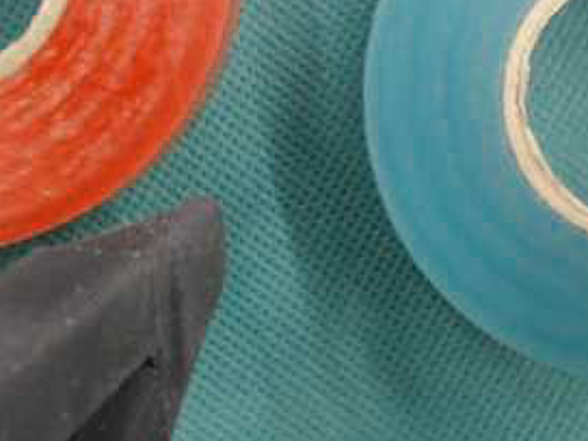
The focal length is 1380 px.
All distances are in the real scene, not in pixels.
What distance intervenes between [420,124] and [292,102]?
0.024 m

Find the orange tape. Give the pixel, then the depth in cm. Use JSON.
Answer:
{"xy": [124, 81], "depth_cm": 16.8}

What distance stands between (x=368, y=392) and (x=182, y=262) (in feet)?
0.148

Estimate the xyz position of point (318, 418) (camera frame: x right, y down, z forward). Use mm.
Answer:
(3, 27, 187)

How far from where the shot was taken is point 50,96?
169 millimetres

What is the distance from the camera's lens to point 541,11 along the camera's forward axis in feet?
0.546

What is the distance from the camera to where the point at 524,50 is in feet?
0.547

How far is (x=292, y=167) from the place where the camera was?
0.186m

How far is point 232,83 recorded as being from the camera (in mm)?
185

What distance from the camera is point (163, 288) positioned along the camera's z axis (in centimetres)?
14.6

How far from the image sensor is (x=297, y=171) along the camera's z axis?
0.186m

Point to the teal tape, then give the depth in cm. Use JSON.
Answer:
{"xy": [470, 178], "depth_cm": 16.8}

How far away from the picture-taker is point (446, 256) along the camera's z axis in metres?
0.168

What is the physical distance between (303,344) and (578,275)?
40 millimetres

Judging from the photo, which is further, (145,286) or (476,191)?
(476,191)

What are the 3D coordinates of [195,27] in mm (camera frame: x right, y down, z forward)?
(-12, -23, 168)

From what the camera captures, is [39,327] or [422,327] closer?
[39,327]

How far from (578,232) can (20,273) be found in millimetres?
70
